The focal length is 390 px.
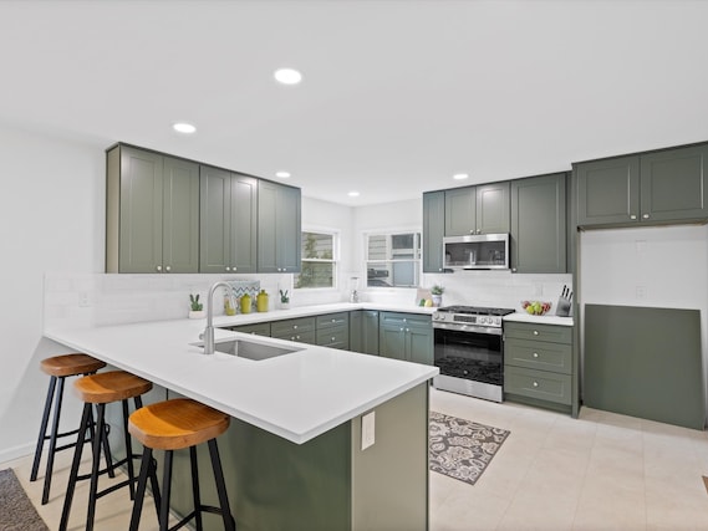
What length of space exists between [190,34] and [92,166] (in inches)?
81.3

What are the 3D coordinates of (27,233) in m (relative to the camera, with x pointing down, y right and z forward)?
(-0.24, -2.43, 2.77)

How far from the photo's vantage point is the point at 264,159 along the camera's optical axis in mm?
3573

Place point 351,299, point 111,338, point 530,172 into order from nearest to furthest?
point 111,338 → point 530,172 → point 351,299

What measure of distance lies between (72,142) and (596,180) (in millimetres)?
4516

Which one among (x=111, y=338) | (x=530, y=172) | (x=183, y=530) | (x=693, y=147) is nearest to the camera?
(x=183, y=530)

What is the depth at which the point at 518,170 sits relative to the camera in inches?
159

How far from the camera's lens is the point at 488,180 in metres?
4.47

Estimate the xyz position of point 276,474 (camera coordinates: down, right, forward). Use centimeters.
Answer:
(90, -33, 164)

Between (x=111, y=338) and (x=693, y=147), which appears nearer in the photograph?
(x=111, y=338)

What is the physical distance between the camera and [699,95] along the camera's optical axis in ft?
7.76

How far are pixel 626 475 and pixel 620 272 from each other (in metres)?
2.01

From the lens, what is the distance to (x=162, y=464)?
2272 mm

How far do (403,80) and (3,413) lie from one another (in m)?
3.52

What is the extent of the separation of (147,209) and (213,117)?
1.15m

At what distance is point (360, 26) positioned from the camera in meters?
1.66

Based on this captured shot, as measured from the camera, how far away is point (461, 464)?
280 centimetres

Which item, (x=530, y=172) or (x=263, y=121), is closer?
(x=263, y=121)

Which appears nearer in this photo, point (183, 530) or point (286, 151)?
point (183, 530)

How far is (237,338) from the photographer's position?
259 cm

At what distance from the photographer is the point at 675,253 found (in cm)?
373

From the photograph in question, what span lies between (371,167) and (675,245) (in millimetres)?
2915

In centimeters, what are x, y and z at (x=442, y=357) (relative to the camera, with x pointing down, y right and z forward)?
(106, 100, 448)
